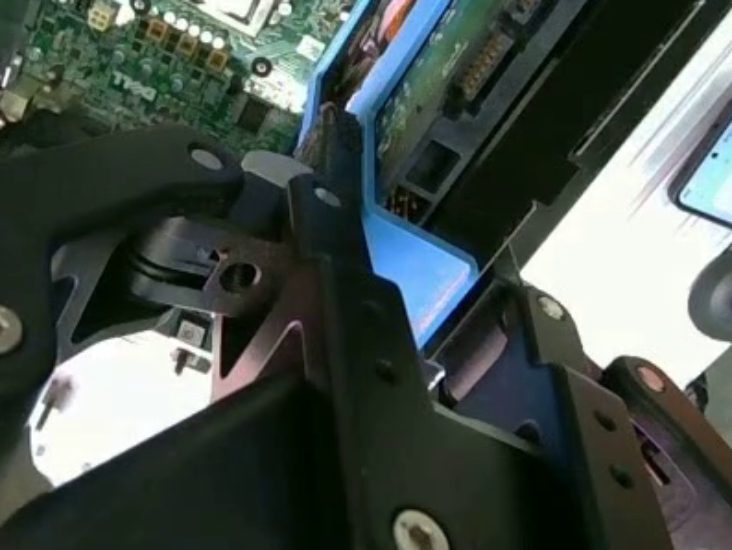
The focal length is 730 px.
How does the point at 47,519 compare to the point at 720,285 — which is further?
the point at 720,285

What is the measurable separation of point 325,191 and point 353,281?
0.030 meters

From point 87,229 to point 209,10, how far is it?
33.4cm

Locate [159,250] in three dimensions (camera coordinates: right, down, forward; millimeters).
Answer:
(-30, -4, 106)

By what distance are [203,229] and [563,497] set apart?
60 mm

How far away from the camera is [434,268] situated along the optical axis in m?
0.134

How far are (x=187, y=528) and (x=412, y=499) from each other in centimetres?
2.1

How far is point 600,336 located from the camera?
0.541 metres

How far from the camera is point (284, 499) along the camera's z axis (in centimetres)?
7.2

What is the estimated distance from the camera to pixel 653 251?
1.638 feet

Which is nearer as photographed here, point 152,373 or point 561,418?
point 561,418

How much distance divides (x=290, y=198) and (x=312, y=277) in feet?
0.080

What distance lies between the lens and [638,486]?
0.299 ft

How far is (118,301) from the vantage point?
10.5 centimetres

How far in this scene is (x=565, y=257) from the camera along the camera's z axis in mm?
503

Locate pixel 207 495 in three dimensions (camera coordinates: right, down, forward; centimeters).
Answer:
(-1.5, 2.0, 6.9)

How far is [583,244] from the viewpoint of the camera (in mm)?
497

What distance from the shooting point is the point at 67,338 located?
0.095 m

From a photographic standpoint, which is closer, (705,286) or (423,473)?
(423,473)

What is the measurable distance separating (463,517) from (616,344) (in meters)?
0.504

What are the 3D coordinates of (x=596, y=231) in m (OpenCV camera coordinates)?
(0.154, -0.029, 0.491)

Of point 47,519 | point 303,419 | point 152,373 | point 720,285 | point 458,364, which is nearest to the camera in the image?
point 47,519

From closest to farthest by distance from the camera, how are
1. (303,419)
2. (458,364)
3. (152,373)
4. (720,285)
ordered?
(303,419)
(458,364)
(720,285)
(152,373)
